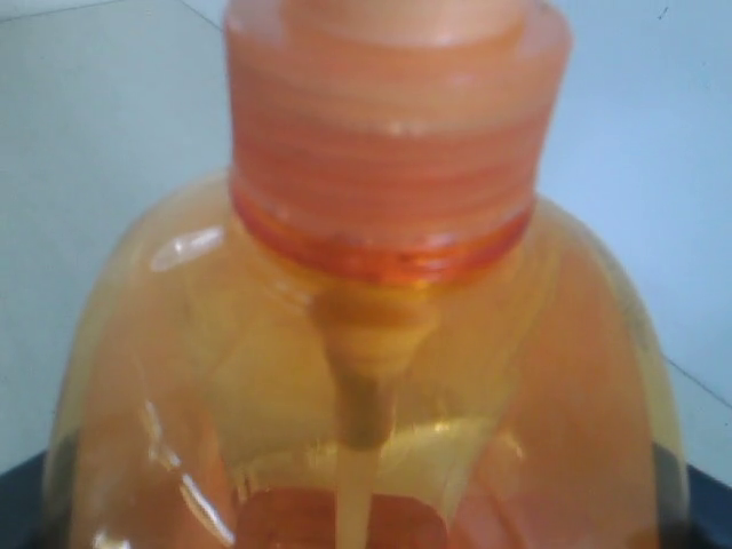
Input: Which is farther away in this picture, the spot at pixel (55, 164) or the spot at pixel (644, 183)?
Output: spot at pixel (55, 164)
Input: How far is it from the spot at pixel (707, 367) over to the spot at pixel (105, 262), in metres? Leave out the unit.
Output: 0.357
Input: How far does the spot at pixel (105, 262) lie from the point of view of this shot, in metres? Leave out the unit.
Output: 0.346
